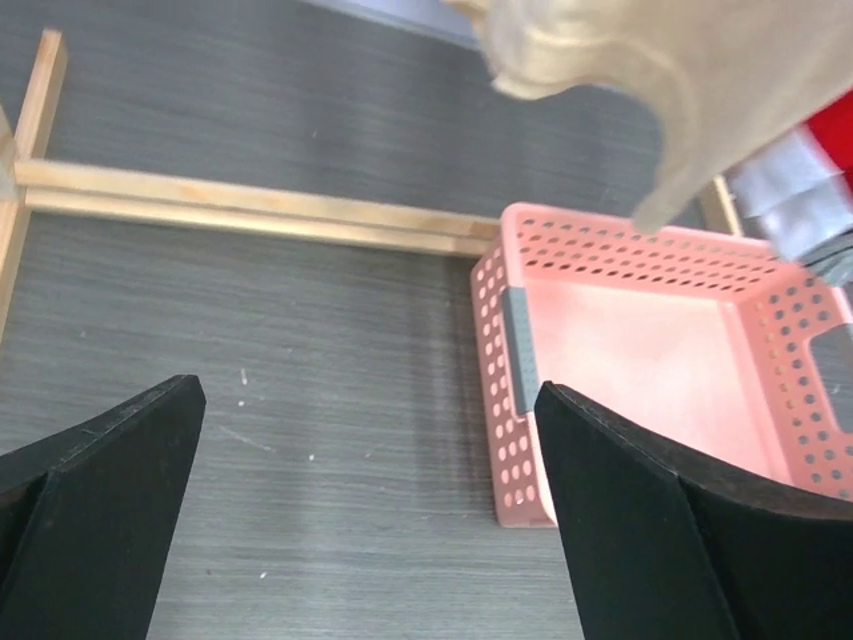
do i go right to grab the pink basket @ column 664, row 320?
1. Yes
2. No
1
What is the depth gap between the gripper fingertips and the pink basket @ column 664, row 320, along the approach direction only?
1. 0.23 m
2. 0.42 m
1
